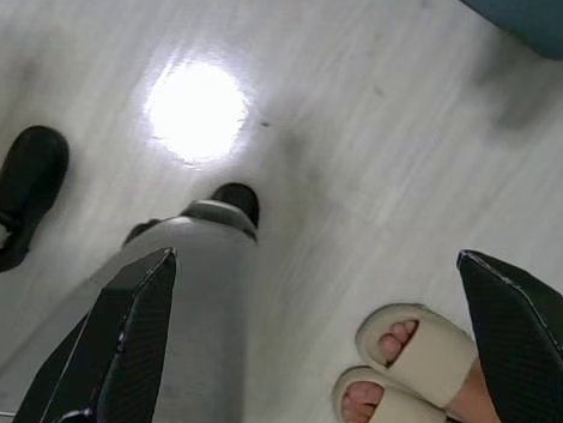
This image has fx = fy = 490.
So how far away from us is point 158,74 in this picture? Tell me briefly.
Around 584 mm.
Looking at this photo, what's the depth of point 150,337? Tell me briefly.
Somewhere near 92 mm.
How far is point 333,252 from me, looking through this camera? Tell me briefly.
Looks like 636 mm.
